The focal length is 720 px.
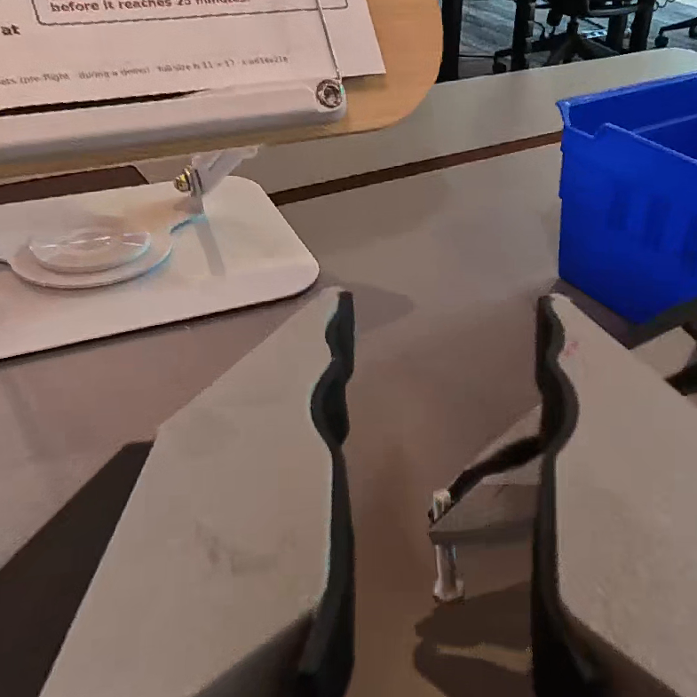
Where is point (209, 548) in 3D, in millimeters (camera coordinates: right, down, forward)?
(-14, 22, 80)

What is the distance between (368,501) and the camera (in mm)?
284

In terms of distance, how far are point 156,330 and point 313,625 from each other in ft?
1.074

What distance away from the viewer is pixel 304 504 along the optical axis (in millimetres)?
85

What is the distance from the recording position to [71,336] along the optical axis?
1.225ft

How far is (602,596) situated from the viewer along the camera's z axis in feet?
0.228

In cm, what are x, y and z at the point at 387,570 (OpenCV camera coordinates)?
(1.6, 8.1, 25.7)

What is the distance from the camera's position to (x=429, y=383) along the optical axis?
34.2cm

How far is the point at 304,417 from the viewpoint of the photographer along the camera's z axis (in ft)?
0.324

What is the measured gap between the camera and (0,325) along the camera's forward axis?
384 millimetres

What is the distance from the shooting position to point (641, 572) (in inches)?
2.81

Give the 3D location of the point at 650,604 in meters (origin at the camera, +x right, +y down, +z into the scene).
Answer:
(0.031, 0.026, 0.068)

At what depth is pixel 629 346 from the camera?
0.227m
